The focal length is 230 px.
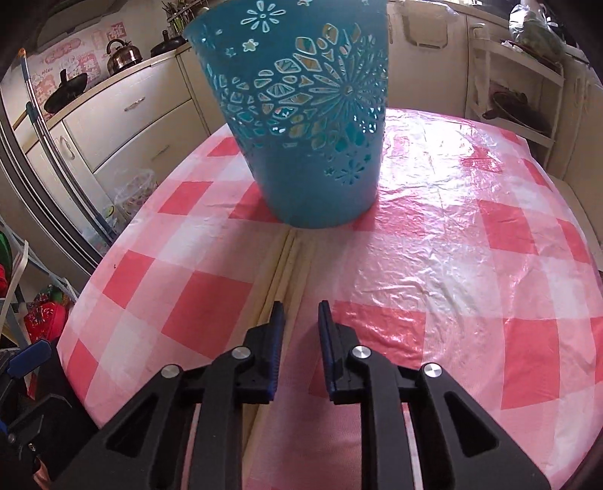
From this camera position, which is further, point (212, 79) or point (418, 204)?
point (418, 204)

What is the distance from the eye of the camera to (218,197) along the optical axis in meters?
0.204

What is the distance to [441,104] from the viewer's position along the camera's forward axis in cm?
79.1

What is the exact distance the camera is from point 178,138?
119.0 cm

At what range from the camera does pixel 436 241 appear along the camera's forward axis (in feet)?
0.459

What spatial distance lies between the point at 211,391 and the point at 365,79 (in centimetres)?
14.3

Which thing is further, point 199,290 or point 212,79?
point 199,290

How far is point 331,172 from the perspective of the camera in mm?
126

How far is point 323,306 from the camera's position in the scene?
11.6cm

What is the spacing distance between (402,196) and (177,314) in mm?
192

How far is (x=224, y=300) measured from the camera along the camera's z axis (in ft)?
0.459

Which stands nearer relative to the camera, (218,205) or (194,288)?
(194,288)

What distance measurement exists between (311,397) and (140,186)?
1.024m

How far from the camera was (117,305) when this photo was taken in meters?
0.147

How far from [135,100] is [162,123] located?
25.1 centimetres

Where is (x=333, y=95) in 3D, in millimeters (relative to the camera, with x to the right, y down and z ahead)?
(15, -73, 88)

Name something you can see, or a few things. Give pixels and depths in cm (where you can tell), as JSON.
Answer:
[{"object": "white shelf rack", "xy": [520, 113]}, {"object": "teal cut-out bucket", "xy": [313, 124], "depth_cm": 10.0}]

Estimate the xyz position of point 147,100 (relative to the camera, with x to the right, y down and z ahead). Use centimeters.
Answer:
(-87.7, -86.5, 87.3)
